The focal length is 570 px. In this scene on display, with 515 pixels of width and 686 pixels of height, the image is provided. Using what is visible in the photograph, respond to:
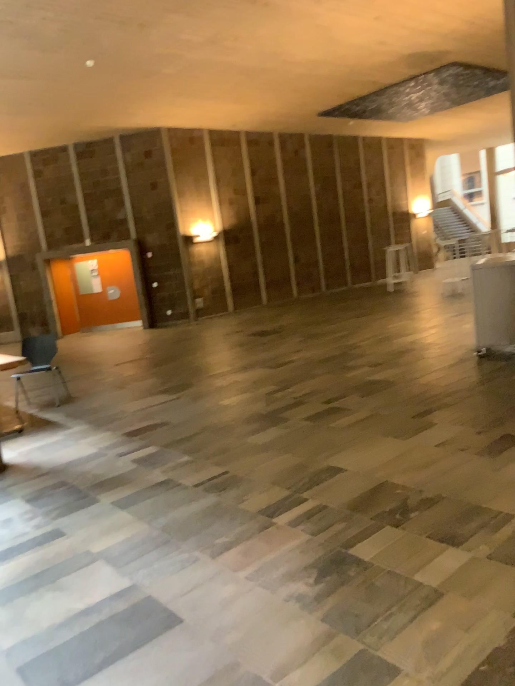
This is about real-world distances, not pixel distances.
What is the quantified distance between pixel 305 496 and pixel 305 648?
4.22ft

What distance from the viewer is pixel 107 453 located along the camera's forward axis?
452 cm

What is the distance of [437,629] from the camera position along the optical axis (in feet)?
6.82

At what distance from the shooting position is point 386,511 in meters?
3.01

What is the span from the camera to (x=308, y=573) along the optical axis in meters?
2.53

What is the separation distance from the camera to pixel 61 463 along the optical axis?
14.4 ft

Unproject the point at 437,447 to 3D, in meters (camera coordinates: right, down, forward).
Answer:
(1.20, 0.71, 3.81)

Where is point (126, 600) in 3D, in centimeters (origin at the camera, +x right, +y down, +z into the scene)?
(-59, 115, 252)

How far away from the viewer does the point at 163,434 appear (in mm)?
4859

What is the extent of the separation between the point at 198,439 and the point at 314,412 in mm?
1015

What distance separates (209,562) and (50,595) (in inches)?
29.3

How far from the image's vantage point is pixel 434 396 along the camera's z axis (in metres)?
4.89

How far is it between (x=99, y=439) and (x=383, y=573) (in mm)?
3083

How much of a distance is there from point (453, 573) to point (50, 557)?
6.66 feet

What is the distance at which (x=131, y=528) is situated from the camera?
322cm

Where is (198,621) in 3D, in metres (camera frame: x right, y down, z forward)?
(-0.24, 1.14, 2.30)

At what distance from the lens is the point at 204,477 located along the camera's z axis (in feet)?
12.6
